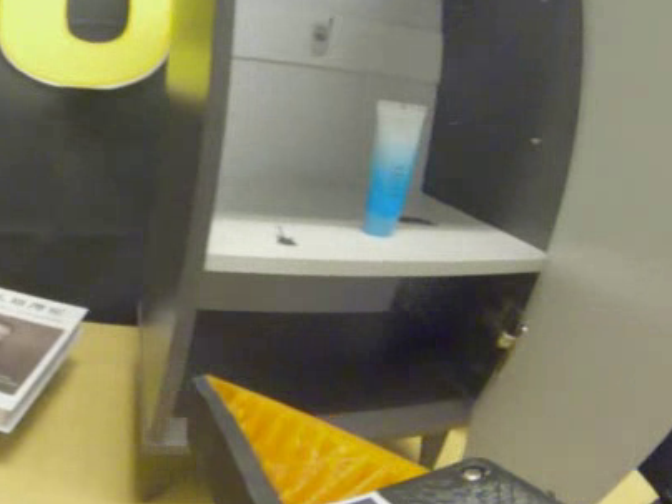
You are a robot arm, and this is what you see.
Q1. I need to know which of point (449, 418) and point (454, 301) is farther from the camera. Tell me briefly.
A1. Between point (449, 418) and point (454, 301), the object deeper in the scene is point (454, 301).

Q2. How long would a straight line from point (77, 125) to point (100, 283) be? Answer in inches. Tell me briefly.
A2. Taking depth into account, point (77, 125) and point (100, 283) are 14.1 inches apart.

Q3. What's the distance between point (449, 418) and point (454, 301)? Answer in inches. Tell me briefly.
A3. The real-world distance between point (449, 418) and point (454, 301) is approximately 7.5 inches.

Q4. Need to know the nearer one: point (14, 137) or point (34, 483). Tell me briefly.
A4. Between point (14, 137) and point (34, 483), the one more in the foreground is point (34, 483).

